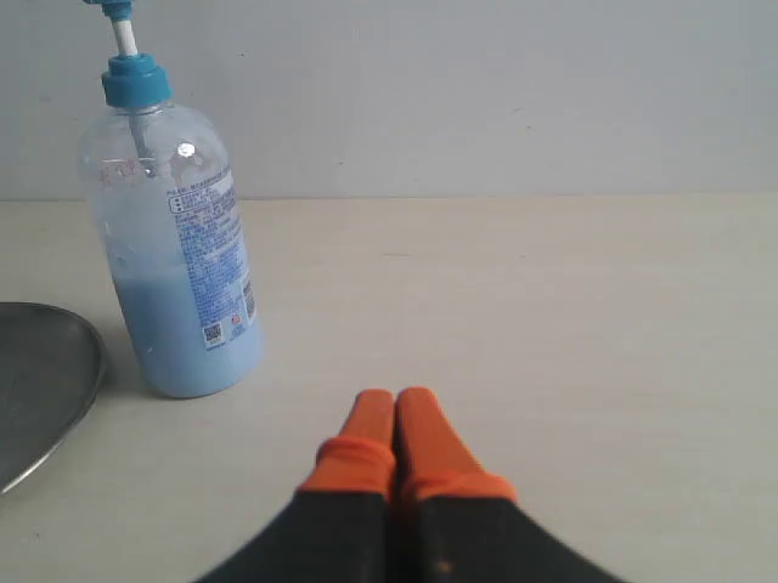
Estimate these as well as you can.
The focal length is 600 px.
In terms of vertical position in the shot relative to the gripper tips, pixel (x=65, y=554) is further down.
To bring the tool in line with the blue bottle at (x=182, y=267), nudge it left.
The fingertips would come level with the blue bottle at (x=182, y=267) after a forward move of 247 millimetres.
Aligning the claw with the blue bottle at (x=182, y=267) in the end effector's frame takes 125 millimetres left and 54 millimetres down.
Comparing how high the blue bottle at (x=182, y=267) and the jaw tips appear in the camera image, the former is higher.
